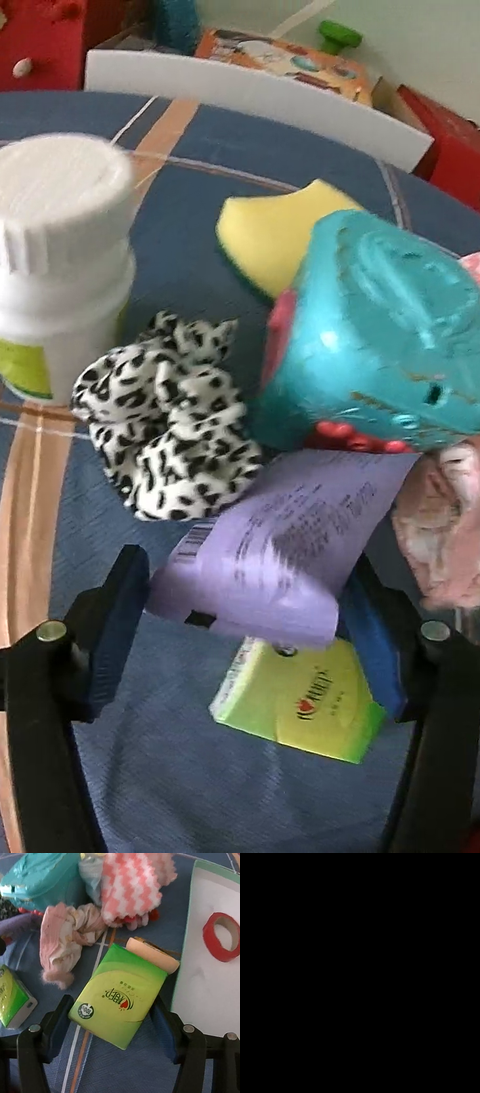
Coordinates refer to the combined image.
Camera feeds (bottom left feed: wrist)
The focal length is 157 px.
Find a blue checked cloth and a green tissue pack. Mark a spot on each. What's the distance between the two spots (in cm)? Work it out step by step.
Blue checked cloth: at (132, 1078), depth: about 11.3 cm
Green tissue pack: at (120, 996), depth: about 10.0 cm
Difference in the image plane: about 8.8 cm
Depth difference = 11.3 - 10.0 = 1.3 cm
Total distance = sqrt(difference in the image plane^2 + depth difference^2) = sqrt(8.8^2 + 1.3^2) = 8.9 cm
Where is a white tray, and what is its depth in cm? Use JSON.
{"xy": [234, 981], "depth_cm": 13.1}
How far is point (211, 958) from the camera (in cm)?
14.5
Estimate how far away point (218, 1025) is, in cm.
11.8
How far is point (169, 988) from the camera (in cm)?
14.2
